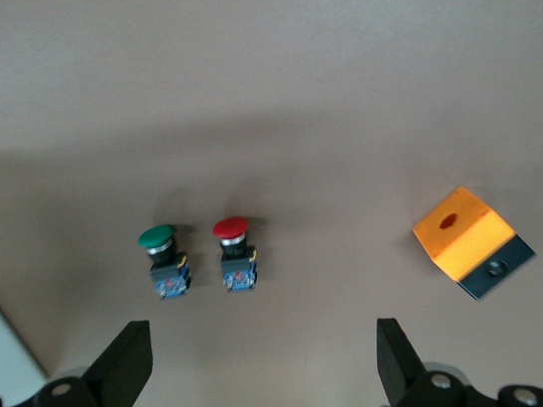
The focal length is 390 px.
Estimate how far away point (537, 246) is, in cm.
43.4
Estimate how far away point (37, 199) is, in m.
0.437
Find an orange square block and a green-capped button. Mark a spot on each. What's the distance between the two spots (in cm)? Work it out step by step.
Orange square block: pixel (471, 239), depth ~ 35.4 cm
Green-capped button: pixel (161, 255), depth ~ 42.3 cm
Offset in the image plane ~ 31.1 cm
Depth offset = 42.3 - 35.4 = 6.9 cm
Straight-line distance = sqrt(offset in the image plane**2 + depth offset**2) = sqrt(31.1**2 + 6.9**2) = 31.9 cm
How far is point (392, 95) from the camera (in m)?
0.390
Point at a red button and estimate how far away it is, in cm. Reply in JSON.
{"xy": [233, 244], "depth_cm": 41.3}
